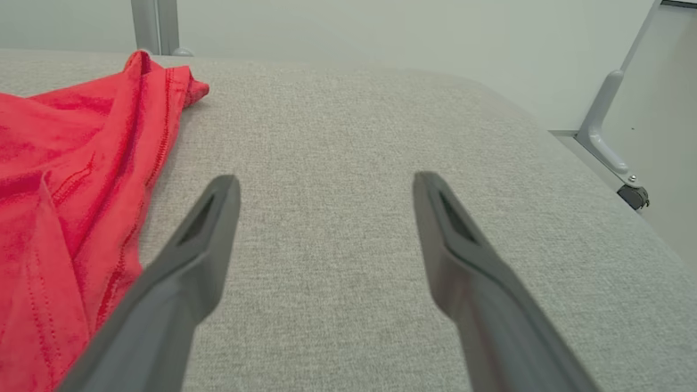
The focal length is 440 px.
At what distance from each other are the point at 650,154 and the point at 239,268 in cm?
165.6

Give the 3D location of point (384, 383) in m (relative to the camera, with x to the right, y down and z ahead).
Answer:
(0.016, 0.083, 0.206)

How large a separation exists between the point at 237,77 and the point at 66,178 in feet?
0.66

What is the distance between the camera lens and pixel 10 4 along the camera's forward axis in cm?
57.7

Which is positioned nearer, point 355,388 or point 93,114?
point 355,388

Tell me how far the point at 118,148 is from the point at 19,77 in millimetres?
171

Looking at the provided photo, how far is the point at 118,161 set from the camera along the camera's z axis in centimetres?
24.8

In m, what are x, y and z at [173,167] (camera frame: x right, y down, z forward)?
(-0.114, -0.018, 0.275)

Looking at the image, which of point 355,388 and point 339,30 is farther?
point 339,30

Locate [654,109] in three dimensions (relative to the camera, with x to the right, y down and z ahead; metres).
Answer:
(1.189, -0.341, 1.761)

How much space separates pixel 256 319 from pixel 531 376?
16.5 cm

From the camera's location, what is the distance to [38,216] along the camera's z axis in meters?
0.21

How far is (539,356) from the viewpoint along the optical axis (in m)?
0.07

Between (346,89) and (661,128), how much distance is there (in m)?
1.70

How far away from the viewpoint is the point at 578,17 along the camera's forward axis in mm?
856

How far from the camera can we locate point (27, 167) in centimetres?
23.2

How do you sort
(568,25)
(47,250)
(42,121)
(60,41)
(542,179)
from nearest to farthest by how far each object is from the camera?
(47,250) → (42,121) → (542,179) → (60,41) → (568,25)

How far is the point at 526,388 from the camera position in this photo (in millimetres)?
66

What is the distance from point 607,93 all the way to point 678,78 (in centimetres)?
140.7

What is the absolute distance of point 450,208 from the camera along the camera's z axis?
0.320 feet

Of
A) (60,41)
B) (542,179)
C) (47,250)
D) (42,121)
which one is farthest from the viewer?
(60,41)

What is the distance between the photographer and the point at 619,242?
1.059 ft

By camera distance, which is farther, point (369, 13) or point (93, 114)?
point (369, 13)
